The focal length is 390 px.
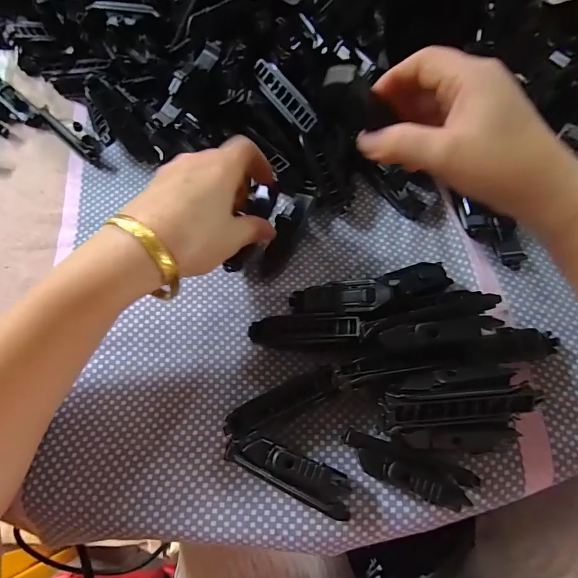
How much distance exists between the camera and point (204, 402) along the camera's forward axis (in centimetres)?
26.6

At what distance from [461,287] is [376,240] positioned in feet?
0.236

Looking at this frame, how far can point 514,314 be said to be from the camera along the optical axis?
28.2 cm

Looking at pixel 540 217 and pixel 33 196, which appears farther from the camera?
pixel 33 196

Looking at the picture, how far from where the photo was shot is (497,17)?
1.146 feet

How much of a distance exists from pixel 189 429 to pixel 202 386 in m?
0.029

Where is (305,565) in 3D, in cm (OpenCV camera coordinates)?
(1.4, 22.7, 32.4)

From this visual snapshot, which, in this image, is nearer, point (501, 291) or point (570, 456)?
point (570, 456)

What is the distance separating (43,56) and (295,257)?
1.079 feet

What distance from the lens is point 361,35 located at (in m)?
0.319

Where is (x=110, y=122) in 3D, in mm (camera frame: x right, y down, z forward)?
(-147, -137, 325)

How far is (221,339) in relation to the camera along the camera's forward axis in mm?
282

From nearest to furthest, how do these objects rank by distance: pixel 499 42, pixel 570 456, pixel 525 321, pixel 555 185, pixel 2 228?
1. pixel 555 185
2. pixel 570 456
3. pixel 525 321
4. pixel 2 228
5. pixel 499 42

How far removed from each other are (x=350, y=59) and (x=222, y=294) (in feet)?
0.701

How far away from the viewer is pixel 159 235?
0.201 m

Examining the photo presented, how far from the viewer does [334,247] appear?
0.307m

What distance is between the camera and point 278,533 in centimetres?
27.4

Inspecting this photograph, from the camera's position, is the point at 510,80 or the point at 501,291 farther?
the point at 501,291

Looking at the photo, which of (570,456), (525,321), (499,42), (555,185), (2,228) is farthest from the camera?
(499,42)

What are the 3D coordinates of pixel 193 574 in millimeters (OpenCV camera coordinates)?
(-77, 230, 317)

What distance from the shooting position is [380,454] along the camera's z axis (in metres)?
0.232

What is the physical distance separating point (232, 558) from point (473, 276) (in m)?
0.278

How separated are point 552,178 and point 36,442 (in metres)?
0.323
